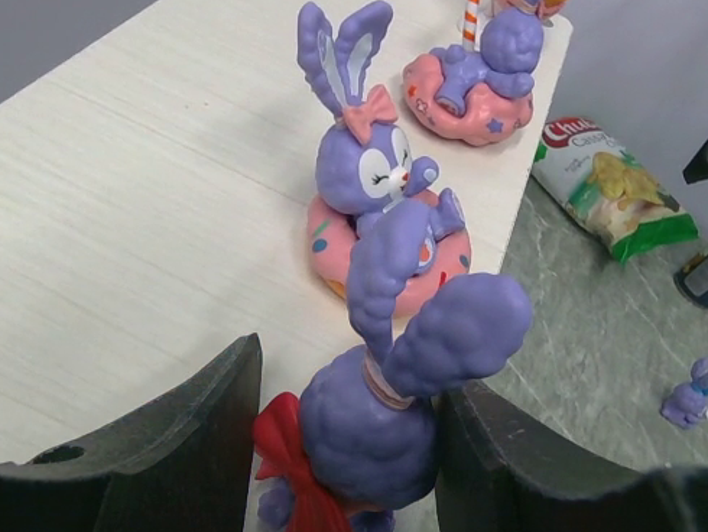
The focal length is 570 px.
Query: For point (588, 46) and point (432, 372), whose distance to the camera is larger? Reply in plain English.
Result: When point (588, 46) and point (432, 372) are compared by camera distance, the farther is point (588, 46).
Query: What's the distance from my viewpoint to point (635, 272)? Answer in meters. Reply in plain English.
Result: Point (635, 272) has a depth from the camera of 0.779 m.
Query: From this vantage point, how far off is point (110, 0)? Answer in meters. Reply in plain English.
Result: Point (110, 0) appears at a camera distance of 0.438 m.
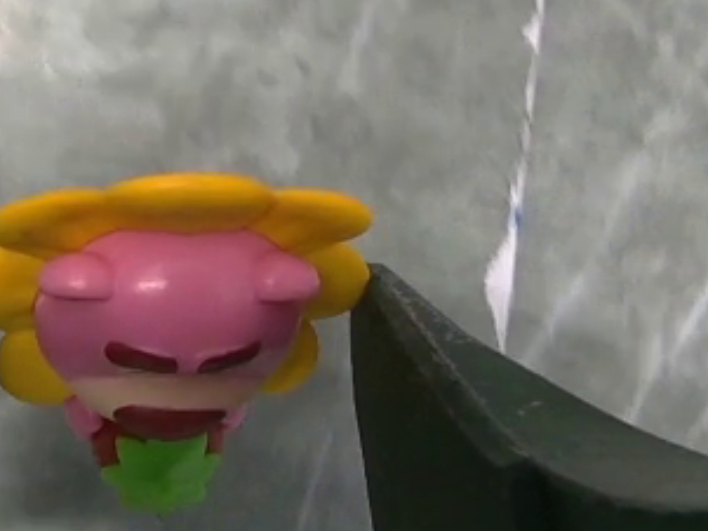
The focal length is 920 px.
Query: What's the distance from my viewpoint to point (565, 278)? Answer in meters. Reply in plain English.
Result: Point (565, 278) has a depth from the camera of 0.214 m.
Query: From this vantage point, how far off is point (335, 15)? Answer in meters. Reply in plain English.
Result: Point (335, 15) appears at a camera distance of 0.191 m.
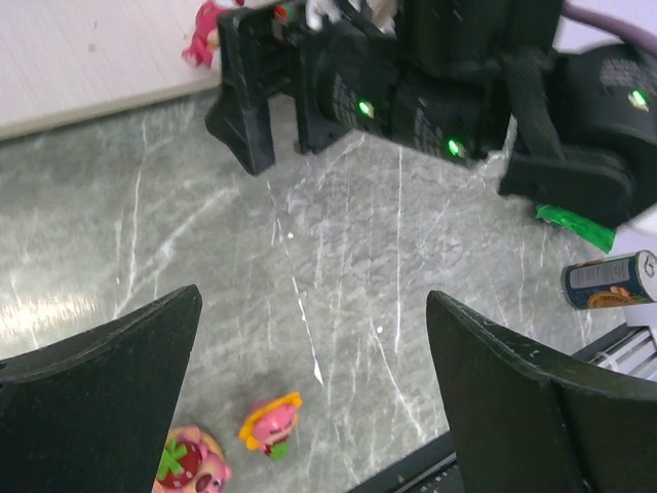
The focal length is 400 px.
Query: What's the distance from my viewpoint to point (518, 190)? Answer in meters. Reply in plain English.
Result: Point (518, 190) has a depth from the camera of 0.203 m.
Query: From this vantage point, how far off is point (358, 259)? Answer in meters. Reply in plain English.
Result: Point (358, 259) appears at a camera distance of 0.451 m.
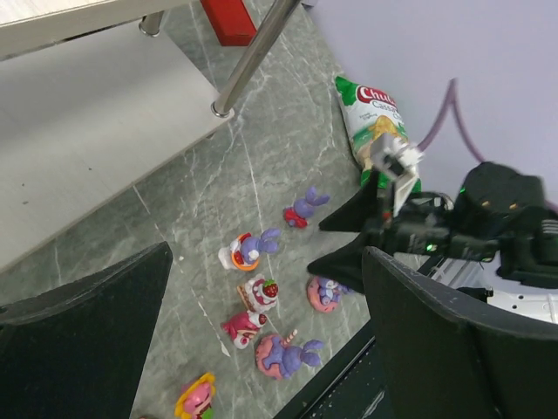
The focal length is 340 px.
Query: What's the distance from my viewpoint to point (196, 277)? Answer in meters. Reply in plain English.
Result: Point (196, 277) has a depth from the camera of 0.484 m.
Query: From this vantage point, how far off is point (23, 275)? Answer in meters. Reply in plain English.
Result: Point (23, 275) appears at a camera distance of 0.385 m.
